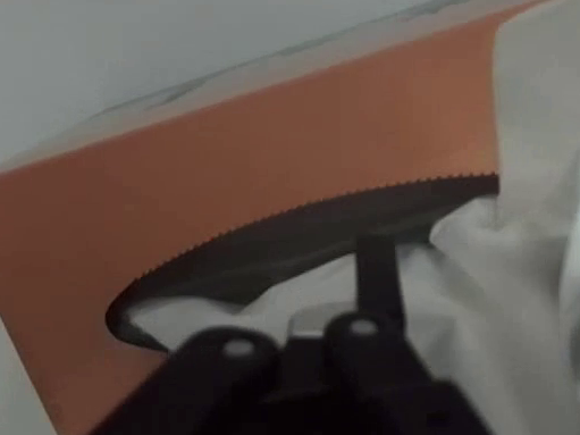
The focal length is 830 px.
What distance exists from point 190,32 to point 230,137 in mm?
141

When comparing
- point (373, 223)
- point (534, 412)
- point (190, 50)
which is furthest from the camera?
point (190, 50)

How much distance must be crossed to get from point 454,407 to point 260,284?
0.16 meters

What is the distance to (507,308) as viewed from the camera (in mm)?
153

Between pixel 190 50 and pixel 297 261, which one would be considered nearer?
pixel 297 261

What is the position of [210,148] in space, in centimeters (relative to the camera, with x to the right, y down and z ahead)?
(-2.3, -2.0, 24.5)

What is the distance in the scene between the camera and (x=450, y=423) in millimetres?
96

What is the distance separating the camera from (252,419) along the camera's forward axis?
114 millimetres

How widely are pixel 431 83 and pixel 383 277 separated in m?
0.10

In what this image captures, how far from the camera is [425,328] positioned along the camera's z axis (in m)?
0.16

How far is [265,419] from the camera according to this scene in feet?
0.38

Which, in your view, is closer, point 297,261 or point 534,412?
point 534,412

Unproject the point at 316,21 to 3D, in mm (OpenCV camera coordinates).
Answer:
(11, -84, 353)

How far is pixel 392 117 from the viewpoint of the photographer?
0.756ft

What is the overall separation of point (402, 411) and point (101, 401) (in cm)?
20.8

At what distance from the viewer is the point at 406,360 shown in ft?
0.38

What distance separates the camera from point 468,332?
15.4 centimetres

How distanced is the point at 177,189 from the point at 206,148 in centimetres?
1.6

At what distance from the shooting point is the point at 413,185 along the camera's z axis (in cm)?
23.5

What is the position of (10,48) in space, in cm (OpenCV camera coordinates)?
(-12.7, -7.8, 39.0)

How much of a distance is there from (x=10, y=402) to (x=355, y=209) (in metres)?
0.29

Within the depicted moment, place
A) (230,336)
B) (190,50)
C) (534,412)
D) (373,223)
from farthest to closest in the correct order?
(190,50) → (373,223) → (534,412) → (230,336)
